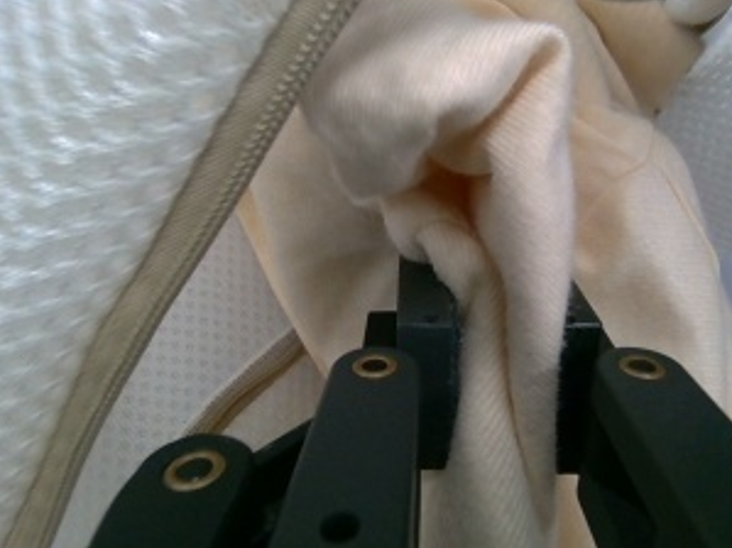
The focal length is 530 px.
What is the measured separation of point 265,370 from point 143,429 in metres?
0.034

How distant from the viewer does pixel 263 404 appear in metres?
0.148

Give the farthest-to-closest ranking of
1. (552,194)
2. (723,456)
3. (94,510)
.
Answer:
(94,510)
(552,194)
(723,456)

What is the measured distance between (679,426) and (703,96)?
5.60 inches

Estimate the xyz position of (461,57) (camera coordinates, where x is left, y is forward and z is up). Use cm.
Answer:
(-1.3, 7.3, 3.0)

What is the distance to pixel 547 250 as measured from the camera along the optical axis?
0.242 ft

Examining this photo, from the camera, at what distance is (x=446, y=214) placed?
3.38 inches

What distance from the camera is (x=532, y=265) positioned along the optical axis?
0.244 ft

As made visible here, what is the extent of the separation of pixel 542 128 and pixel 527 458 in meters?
0.050

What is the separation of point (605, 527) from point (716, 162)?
14.3 cm

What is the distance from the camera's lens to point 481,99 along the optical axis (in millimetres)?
72

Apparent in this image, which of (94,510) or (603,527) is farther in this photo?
(94,510)

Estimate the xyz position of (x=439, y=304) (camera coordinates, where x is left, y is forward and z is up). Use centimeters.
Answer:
(-1.1, 8.0, -0.5)

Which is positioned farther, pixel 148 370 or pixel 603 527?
pixel 148 370

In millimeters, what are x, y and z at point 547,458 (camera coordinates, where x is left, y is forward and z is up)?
(-28, 79, -28)

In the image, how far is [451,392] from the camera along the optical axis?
78mm

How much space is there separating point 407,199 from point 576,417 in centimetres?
4.4

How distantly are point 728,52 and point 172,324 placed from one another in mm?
186

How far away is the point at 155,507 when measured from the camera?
5.4 cm

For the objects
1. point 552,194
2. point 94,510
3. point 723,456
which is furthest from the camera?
point 94,510

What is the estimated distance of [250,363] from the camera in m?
0.153

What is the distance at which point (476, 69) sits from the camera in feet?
0.236

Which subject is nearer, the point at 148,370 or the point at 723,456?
the point at 723,456
